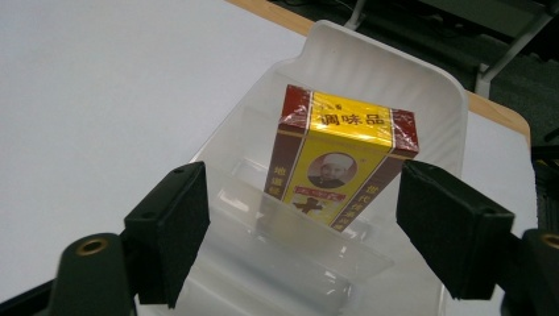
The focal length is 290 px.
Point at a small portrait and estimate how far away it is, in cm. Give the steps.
Position in the image: (332, 167)
Opposite edges: (309, 170), (355, 170)
Size in pixels = 355 - 309 = 46 px
Real size ~ 2.2 cm
Distance from the camera = focal length * real size / size in pixels = 290 * 2.2 / 46 = 13.9 cm
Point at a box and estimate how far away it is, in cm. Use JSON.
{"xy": [346, 140], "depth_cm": 11.8}
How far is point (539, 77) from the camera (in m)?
1.670
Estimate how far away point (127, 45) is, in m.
0.305
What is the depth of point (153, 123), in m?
0.257
